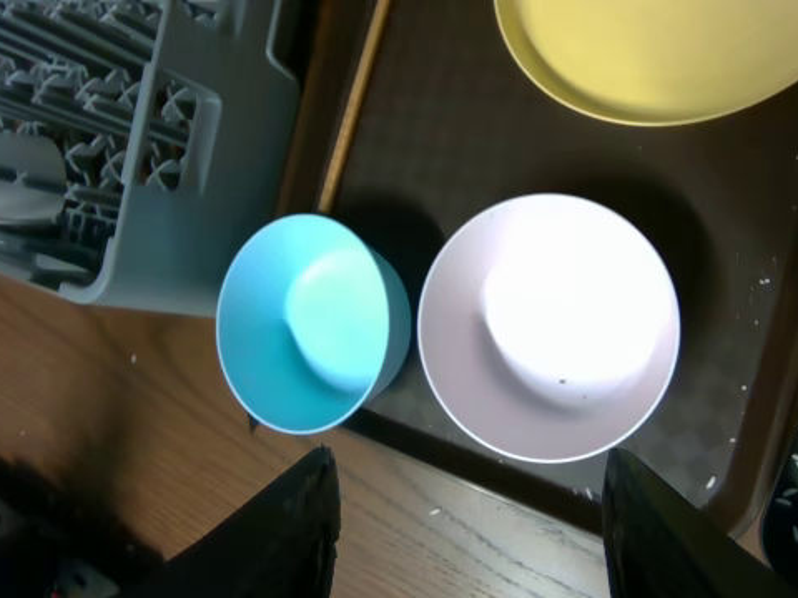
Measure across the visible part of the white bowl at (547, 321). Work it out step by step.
True size: about 12.0 cm
Opposite edges: (548, 195), (548, 460)
Apparent size = 460 - 195 = 265 px
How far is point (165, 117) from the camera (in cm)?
29.6
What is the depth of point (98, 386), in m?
0.429
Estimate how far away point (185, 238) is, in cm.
31.6
